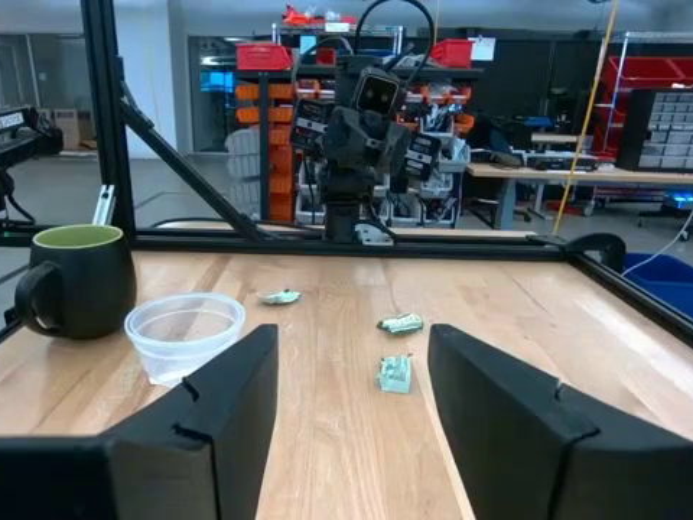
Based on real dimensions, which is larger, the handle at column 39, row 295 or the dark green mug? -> the dark green mug
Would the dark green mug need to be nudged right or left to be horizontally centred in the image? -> right
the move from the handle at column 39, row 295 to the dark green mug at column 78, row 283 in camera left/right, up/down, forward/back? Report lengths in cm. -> 2.6 cm right, 1.0 cm up, 1.9 cm forward
